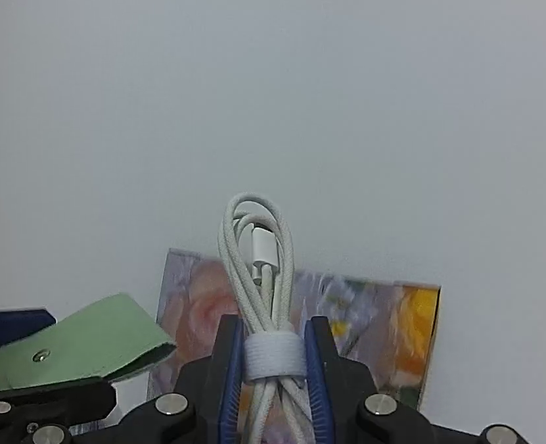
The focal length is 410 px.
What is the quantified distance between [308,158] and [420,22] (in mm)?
187

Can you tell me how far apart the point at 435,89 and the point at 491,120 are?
6.2 cm

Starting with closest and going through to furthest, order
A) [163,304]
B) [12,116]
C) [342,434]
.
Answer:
[342,434], [163,304], [12,116]

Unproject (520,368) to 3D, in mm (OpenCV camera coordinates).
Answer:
(249, 146, 332)

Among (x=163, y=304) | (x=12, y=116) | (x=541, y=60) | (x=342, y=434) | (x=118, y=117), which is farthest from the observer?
(x=12, y=116)

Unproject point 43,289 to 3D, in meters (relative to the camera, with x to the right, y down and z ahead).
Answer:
(-0.364, 0.106, 0.561)

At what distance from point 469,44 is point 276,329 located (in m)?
0.367

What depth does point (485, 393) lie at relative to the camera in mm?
345

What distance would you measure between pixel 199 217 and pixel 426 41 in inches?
12.19

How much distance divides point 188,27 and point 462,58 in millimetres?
321

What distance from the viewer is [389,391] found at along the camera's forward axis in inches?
13.14

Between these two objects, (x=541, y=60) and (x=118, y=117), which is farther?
(x=118, y=117)

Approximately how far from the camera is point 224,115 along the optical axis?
1.439ft

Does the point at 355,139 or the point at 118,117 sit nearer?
the point at 355,139

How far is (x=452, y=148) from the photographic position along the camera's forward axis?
35.5cm

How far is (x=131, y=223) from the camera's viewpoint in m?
0.488

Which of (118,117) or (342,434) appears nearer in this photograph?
(342,434)

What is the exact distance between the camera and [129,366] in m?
0.144

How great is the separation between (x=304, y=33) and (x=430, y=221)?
0.235 meters

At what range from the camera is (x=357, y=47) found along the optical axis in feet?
1.258

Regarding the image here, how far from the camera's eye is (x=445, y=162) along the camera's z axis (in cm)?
35.8

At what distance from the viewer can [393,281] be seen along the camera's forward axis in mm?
375

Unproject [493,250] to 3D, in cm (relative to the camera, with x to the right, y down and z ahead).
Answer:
(20.8, 2.6, 34.3)
